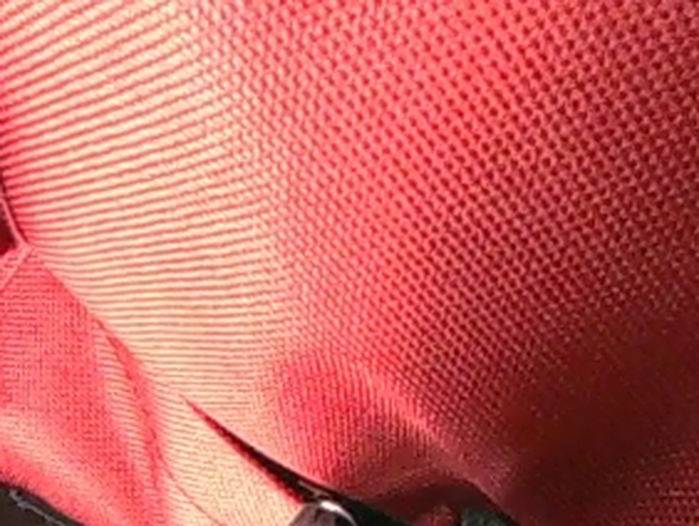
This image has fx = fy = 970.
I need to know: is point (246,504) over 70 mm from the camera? Yep
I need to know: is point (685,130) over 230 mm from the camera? Nope
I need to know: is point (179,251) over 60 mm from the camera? Yep
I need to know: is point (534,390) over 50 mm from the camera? Yep
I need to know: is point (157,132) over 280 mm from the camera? Nope
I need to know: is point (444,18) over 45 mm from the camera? Yep
